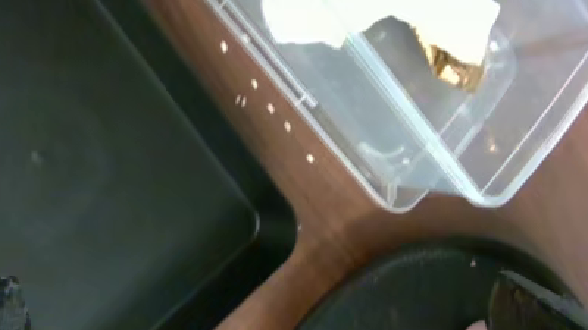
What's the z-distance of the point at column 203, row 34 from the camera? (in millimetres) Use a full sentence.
The range from the camera to the point at column 203, row 34 is 313 mm.
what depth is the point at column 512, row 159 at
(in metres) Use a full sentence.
The point at column 512, row 159 sits 0.302 m from the camera.
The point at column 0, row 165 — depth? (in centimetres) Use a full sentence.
From where the picture was taken, the point at column 0, row 165 is about 25.9 cm away.
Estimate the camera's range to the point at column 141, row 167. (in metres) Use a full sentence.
Measured from the camera, the point at column 141, row 167 is 0.293 m away.
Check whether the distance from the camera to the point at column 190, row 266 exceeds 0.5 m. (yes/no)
No
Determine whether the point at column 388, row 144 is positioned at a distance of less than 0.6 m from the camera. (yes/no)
Yes
